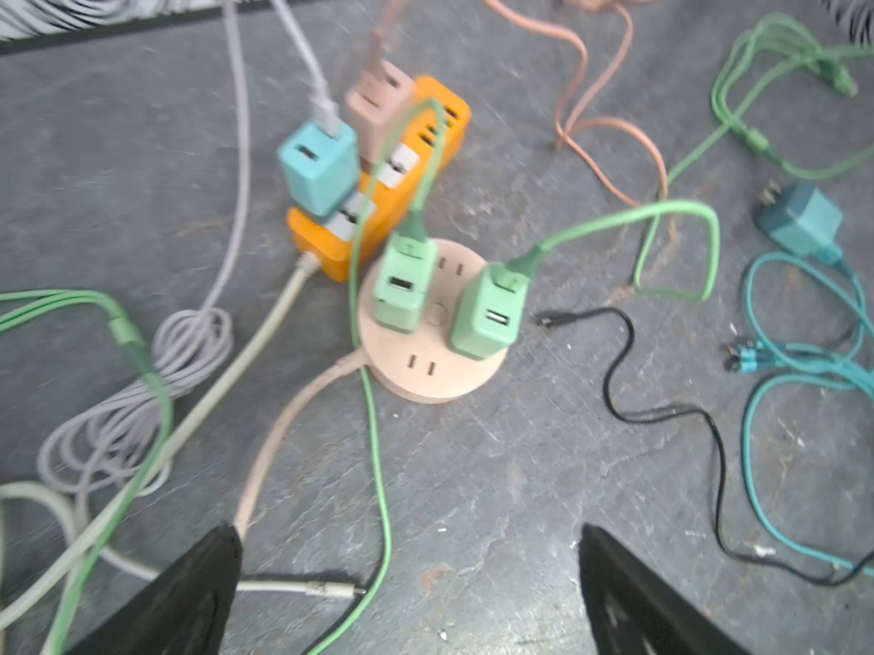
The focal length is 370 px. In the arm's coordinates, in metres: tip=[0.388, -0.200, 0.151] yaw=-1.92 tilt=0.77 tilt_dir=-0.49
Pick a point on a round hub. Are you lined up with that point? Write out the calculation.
Round hub: at (427, 380)
Going straight down, the gripper lands at: (375, 493)
Error right in the image ~ 0.030 m
Error up in the image ~ 0.061 m
Image right, in the arm's axes = (cos(yaw), sin(yaw)) = (cos(-1.92), sin(-1.92)) = (-0.342, -0.940)
Image up, in the arm's axes = (-sin(yaw), cos(yaw)) = (0.940, -0.342)
Move = error right * image right + error up * image up = 0.030 * (-0.342, -0.940) + 0.061 * (0.940, -0.342) = (0.047, -0.049) m
New position = tip + move = (0.388, -0.200) + (0.047, -0.049) = (0.435, -0.249) m
Distance to move = sqrt(0.047**2 + (-0.049)**2) = 0.068 m
Lined up (within 0.02 m)? 0.068 >= 0.02, so no
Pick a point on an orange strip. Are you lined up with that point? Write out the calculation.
Orange strip: at (320, 250)
Going straight down, the gripper lands at: (375, 493)
Error right in the image ~ -0.039 m
Error up in the image ~ 0.138 m
Image right, in the arm's axes = (cos(yaw), sin(yaw)) = (cos(-1.92), sin(-1.92)) = (-0.342, -0.940)
Image up, in the arm's axes = (-sin(yaw), cos(yaw)) = (0.940, -0.342)
Move = error right * image right + error up * image up = -0.039 * (-0.342, -0.940) + 0.138 * (0.940, -0.342) = (0.143, -0.011) m
New position = tip + move = (0.388, -0.200) + (0.143, -0.011) = (0.531, -0.211) m
Distance to move = sqrt(0.143**2 + (-0.011)**2) = 0.143 m
Lined up (within 0.02 m)? 0.143 >= 0.02, so no
